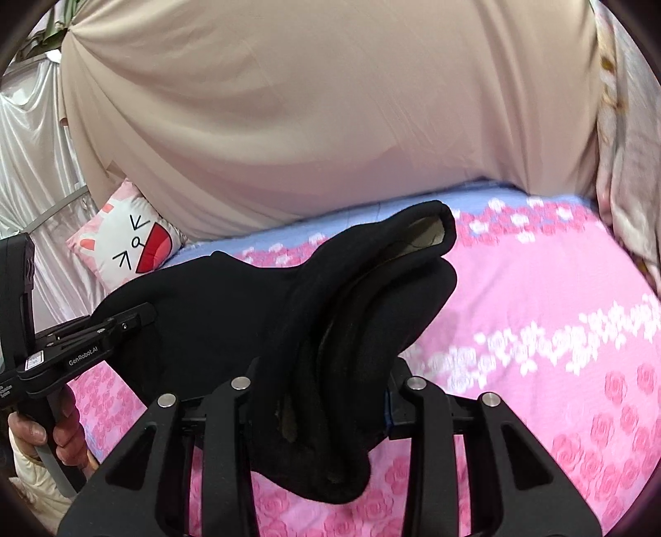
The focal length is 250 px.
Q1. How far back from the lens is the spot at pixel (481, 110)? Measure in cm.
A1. 32.6 cm

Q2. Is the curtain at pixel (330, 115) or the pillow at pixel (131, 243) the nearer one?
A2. the curtain

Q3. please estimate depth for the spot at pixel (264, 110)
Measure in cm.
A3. 38.3 cm

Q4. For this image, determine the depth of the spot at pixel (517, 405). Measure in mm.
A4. 167 mm

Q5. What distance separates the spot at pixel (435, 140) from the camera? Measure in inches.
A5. 15.7 in

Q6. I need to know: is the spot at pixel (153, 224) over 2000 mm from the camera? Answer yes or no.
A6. no

